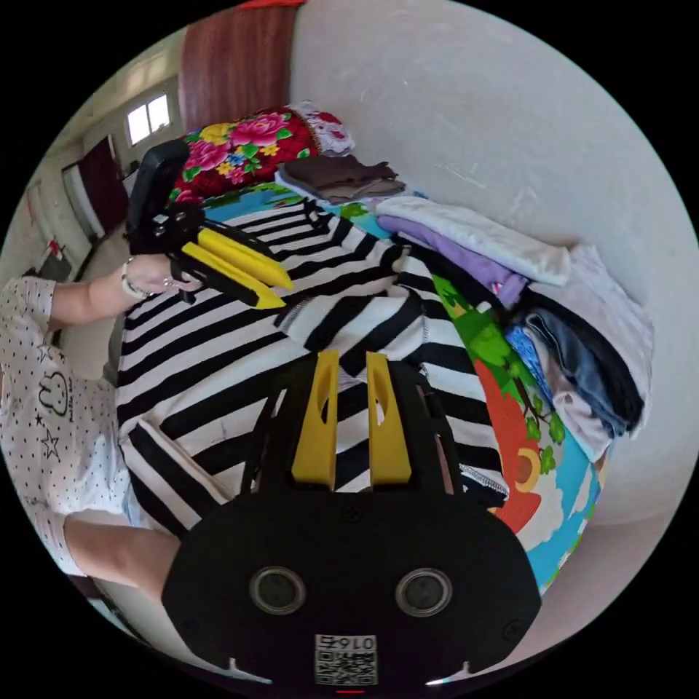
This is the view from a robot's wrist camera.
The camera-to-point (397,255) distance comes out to 421mm.
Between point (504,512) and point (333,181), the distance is 937mm.
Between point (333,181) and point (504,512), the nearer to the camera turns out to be point (504,512).
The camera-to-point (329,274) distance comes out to 415mm.
